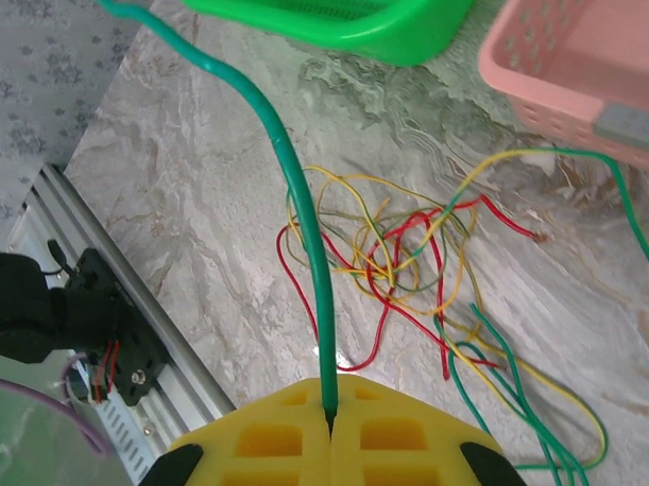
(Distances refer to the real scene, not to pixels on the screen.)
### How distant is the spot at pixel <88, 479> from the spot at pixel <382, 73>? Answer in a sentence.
The direct distance between the spot at pixel <382, 73> and the spot at pixel <88, 479> works out to 19.9 inches.

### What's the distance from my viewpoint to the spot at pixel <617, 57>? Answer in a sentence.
The spot at pixel <617, 57> appears at a camera distance of 9.7 inches.

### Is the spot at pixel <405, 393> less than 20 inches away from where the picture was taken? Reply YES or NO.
YES

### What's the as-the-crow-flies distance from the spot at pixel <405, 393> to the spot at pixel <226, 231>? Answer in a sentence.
The distance from the spot at pixel <405, 393> to the spot at pixel <226, 231> is 8.5 inches.

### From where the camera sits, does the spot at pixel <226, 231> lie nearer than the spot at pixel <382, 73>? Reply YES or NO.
NO

